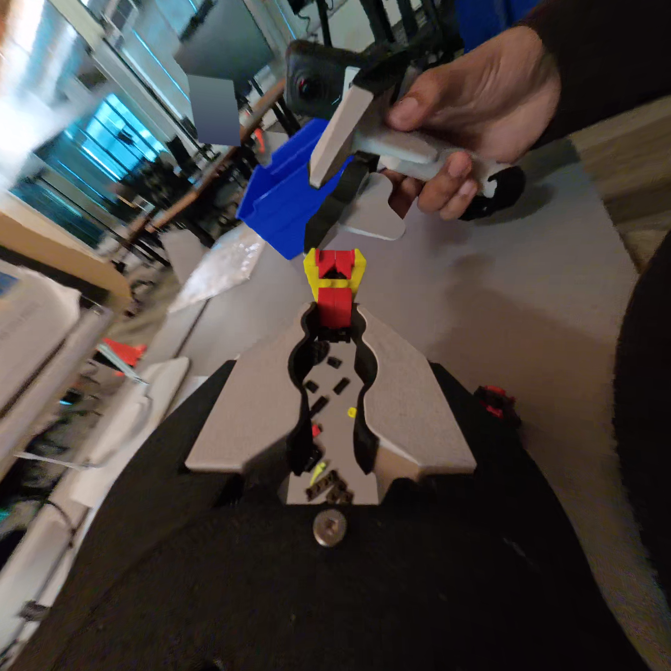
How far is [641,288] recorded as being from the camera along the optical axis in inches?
6.00

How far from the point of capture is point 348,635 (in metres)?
0.039

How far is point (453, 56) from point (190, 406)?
222.4 centimetres

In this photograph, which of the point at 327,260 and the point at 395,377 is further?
the point at 327,260

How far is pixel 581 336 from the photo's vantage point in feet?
0.568

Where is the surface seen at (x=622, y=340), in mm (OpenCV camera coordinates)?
(151, 2, 148)

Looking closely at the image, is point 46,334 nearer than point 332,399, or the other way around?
point 332,399

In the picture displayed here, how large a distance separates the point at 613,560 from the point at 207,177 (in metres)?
2.494

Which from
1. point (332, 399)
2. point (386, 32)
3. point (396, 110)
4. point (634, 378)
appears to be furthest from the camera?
point (386, 32)

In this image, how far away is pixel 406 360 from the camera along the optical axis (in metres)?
0.097

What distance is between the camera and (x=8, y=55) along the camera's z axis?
3726mm

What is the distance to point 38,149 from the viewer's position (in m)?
4.906

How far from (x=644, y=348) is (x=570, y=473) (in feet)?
0.230

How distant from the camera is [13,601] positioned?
1.186 feet

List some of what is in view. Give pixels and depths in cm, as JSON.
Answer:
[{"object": "worktop", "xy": [472, 308], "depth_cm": 22.6}, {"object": "blue bin", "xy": [282, 207], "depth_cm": 39.1}]

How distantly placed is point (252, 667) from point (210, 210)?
3183 mm

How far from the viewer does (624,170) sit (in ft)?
3.332

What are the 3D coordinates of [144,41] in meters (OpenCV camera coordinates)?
(-3.242, -4.977, 4.770)
